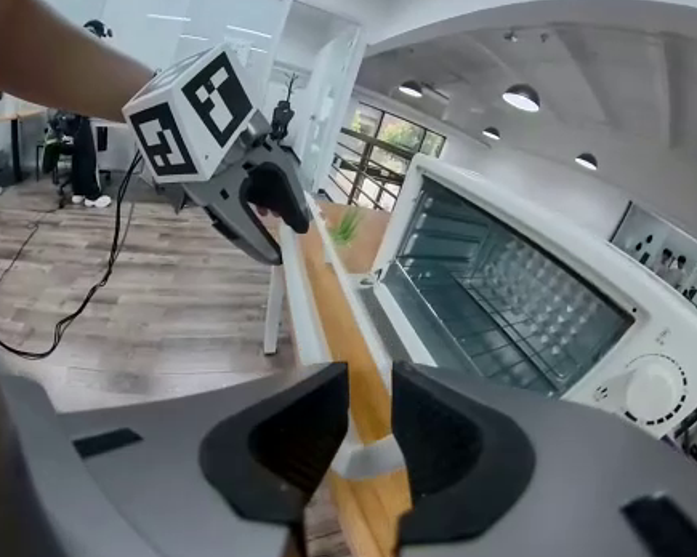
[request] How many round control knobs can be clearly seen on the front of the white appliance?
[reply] One round control knob can be clearly seen.
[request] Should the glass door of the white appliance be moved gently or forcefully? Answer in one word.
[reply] Gently
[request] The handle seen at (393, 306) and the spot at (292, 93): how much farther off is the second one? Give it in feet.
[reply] 10.9
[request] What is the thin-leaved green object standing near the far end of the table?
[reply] It is a small plant.
